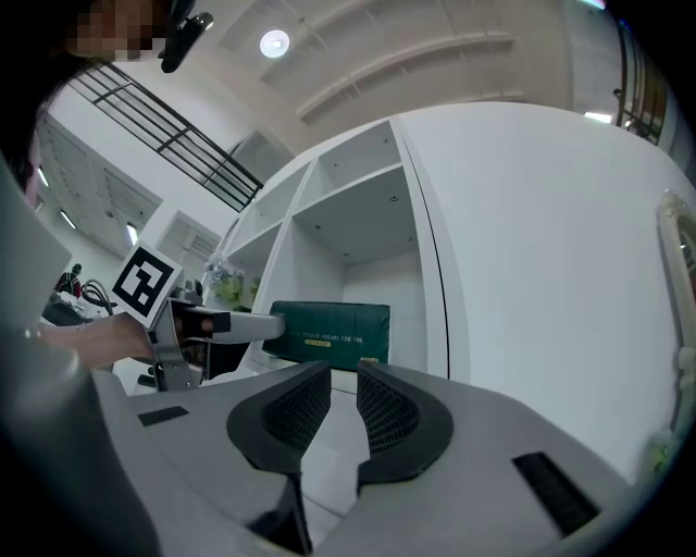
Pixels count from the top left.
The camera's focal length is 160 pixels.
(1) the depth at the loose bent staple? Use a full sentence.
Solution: I can't answer that: there isn't a loose bent staple in the photo.
